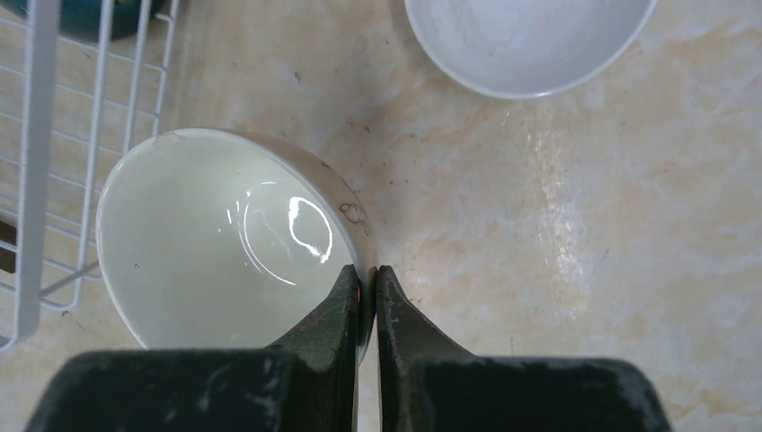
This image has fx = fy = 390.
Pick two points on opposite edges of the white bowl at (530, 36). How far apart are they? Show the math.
True size ≈ 8.9 cm
Edge pixels: (423, 49), (625, 49)
Size in the image = 625 − 423 = 202 px
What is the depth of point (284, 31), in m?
0.244
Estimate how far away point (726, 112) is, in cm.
21.1
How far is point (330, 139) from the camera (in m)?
0.253
